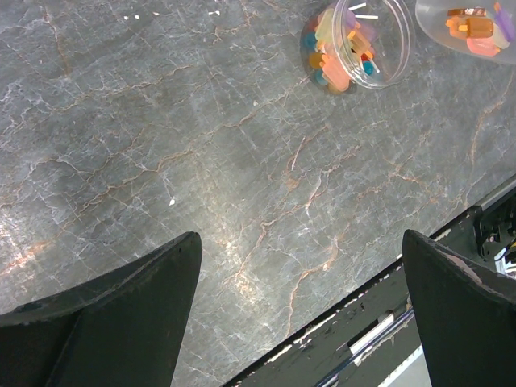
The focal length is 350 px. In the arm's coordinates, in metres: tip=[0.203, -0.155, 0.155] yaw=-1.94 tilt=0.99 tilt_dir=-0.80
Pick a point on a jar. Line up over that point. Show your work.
Jar: pixel (357, 36)
Where the gripper would land: (200, 215)
Gap right in the picture ≈ 0.142 m
Gap up in the picture ≈ 0.163 m
Picture right, in the arm's axes = (cos(yaw), sin(yaw)) = (cos(-1.94), sin(-1.94)) = (-0.361, -0.933)
Picture up, in the arm's axes = (-sin(yaw), cos(yaw)) = (0.933, -0.361)
Move = gap right × picture right + gap up × picture up = 0.142 × (-0.361, -0.933) + 0.163 × (0.933, -0.361) = (0.101, -0.191) m
Target = tip + move = (0.203, -0.155) + (0.101, -0.191) = (0.304, -0.346) m
Distance to move = √(0.101² + (-0.191)²) = 0.216 m
Lined up already (within 0.02 m)? 0.216 ≥ 0.02, so no
